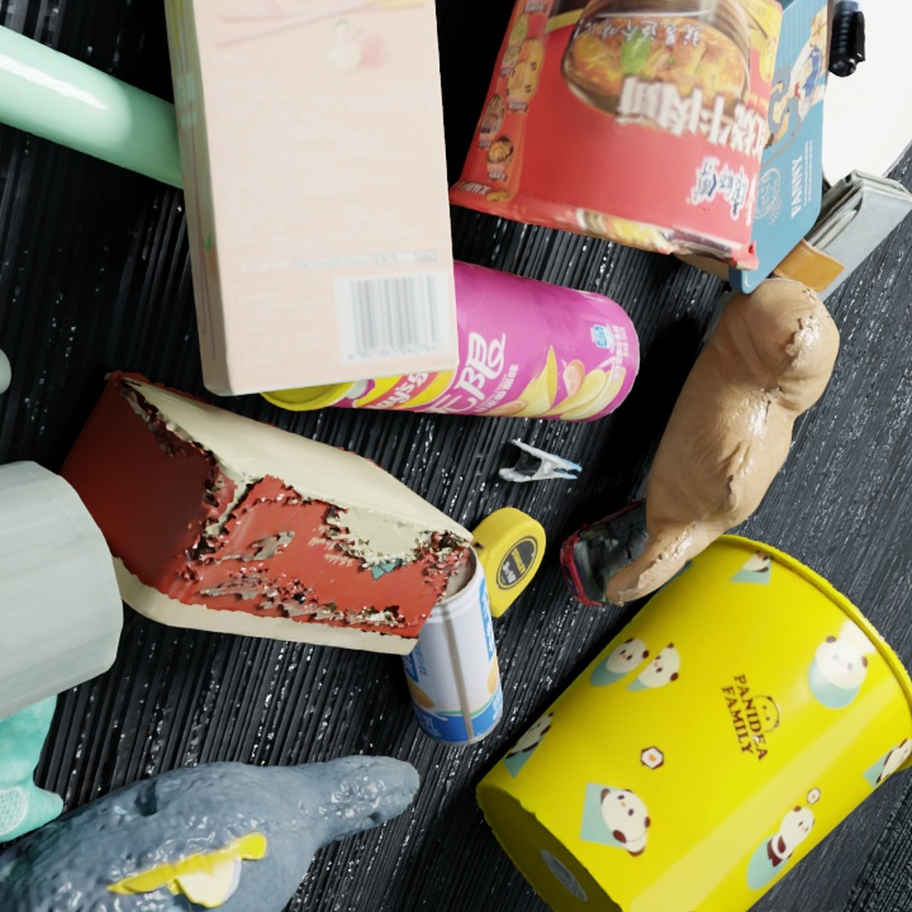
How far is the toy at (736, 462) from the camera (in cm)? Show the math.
Edge pixels: (794, 281), (619, 604)
Real size across the line of sight ≈ 23.2 cm
Size in the image = √((794 - 619)² + (604 - 281)²) = 367 px
Focal length ≈ 1160 px
Depth = focal length × real size / size in the image = 1160 × 23.2 / 367 = 73.3 cm
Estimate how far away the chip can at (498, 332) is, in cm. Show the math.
Edge pixels: (262, 394), (616, 408)
Real size across the line of sight ≈ 15.9 cm
Size in the image = √((616 - 262)² + (408 - 394)²) = 354 px
Depth = focal length × real size / size in the image = 1160 × 15.9 / 354 = 52.1 cm
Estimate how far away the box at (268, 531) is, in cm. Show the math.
Edge pixels: (63, 462), (439, 602)
Real size across the line of sight ≈ 16.1 cm
Size in the image = √((439 - 63)² + (602 - 462)²) = 401 px
Depth = focal length × real size / size in the image = 1160 × 16.1 / 401 = 46.6 cm
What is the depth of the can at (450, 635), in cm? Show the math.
Edge pixels: (455, 571), (479, 741)
Real size across the line of sight ≈ 9.6 cm
Size in the image = √((479 - 455)² + (741 - 571)²) = 172 px
Depth = focal length × real size / size in the image = 1160 × 9.6 / 172 = 64.7 cm
